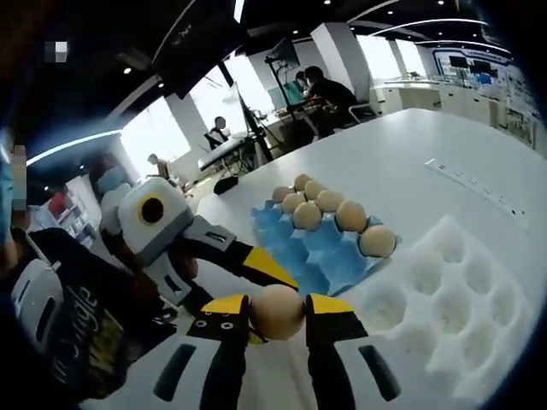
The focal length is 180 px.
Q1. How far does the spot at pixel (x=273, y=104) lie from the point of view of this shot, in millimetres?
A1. 3899

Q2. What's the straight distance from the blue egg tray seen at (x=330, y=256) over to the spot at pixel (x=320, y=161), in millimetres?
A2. 372

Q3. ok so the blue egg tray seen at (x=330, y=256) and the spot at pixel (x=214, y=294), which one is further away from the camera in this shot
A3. spot at pixel (x=214, y=294)

